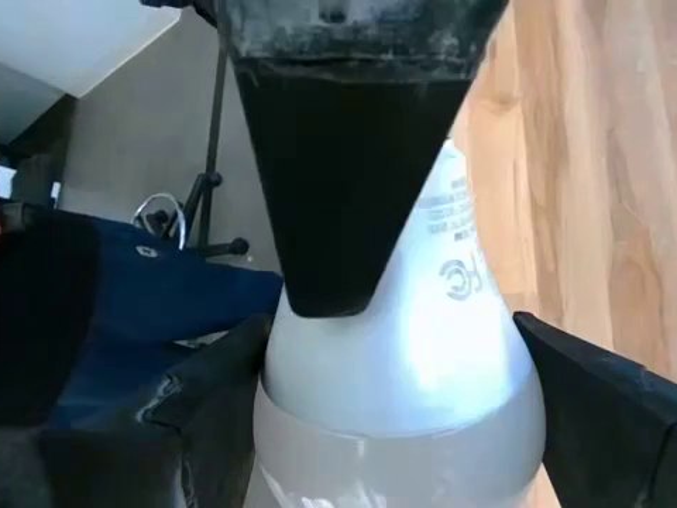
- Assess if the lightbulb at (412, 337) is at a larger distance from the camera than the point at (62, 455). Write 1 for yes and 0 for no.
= 1
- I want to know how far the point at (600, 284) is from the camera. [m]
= 0.293
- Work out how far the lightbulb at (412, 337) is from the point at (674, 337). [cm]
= 26.7
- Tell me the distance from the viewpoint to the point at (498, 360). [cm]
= 7.7
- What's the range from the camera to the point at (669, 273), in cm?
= 26.9
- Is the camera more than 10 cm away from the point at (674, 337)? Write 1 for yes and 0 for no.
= 1
